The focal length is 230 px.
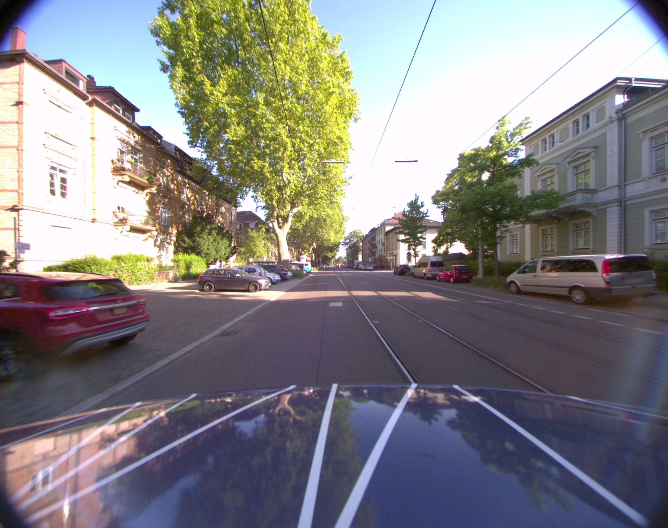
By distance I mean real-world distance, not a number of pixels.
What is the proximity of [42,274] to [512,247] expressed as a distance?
33728 millimetres

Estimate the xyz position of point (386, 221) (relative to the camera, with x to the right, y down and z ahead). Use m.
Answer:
(16.27, -14.20, 73.80)

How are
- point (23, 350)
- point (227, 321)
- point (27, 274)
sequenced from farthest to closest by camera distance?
point (27, 274) > point (227, 321) > point (23, 350)

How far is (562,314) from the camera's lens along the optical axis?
7.74 metres

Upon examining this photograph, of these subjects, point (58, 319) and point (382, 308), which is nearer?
point (58, 319)

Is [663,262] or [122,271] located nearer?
[663,262]

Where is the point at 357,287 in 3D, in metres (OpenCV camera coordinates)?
(1.56, 1.46, 16.64)

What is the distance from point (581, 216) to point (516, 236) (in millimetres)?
5951

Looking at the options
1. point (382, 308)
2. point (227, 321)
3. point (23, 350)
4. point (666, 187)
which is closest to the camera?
point (23, 350)

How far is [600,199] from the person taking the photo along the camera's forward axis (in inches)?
558

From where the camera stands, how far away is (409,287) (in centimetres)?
1649

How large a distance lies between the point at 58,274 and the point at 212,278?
7.88 meters

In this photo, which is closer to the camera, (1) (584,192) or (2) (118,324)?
(2) (118,324)

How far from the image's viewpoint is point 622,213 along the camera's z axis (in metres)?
13.2

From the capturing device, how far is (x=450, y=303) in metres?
9.67

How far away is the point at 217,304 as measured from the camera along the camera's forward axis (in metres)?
10.5

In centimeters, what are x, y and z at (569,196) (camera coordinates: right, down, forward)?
(1491, -447, 1492)

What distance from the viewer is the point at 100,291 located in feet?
13.7

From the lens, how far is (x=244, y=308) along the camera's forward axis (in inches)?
385

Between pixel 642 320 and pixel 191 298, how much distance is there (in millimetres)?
17474

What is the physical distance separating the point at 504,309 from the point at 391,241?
5222 centimetres

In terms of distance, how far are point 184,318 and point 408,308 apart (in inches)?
305

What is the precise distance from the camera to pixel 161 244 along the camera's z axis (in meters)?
23.5
